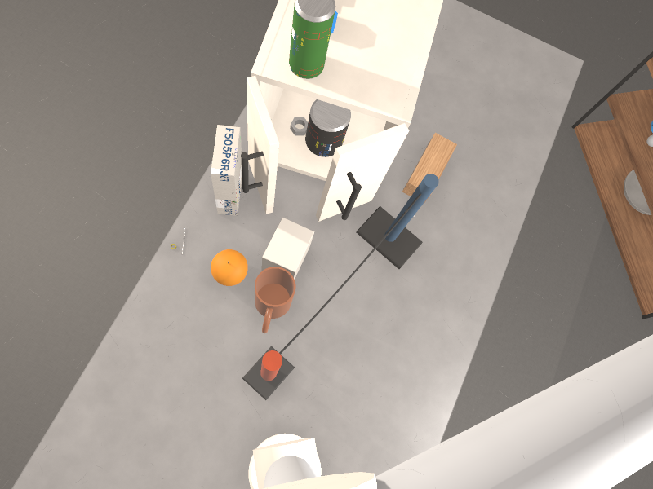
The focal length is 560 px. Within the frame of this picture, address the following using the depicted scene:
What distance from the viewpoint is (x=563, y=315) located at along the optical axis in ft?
6.13

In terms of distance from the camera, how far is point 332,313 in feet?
3.38

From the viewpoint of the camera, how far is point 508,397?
1.77 metres

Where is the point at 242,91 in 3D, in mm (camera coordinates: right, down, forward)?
(-295, -534, 1971)

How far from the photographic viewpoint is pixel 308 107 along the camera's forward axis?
3.719ft

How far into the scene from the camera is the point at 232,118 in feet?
6.35

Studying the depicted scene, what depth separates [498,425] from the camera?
0.34 m

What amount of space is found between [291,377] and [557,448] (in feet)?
2.29

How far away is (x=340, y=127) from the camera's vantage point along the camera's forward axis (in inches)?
39.59

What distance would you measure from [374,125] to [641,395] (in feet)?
2.81

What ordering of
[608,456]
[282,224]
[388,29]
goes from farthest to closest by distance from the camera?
[282,224] > [388,29] > [608,456]

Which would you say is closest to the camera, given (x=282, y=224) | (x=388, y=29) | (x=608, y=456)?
(x=608, y=456)

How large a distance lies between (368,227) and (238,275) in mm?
264

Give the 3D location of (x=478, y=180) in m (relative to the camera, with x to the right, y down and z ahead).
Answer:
(0.309, -0.130, 1.148)

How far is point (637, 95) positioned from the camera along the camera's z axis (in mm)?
1901

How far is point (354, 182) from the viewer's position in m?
0.89

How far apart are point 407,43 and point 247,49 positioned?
127.6cm

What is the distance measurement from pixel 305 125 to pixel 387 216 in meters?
0.24

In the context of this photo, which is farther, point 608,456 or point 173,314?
point 173,314

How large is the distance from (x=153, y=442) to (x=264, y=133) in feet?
1.76

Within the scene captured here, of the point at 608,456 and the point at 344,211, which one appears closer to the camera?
the point at 608,456

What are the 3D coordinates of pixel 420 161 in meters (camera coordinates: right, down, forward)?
(0.182, -0.160, 1.092)

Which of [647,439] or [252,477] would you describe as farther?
[252,477]
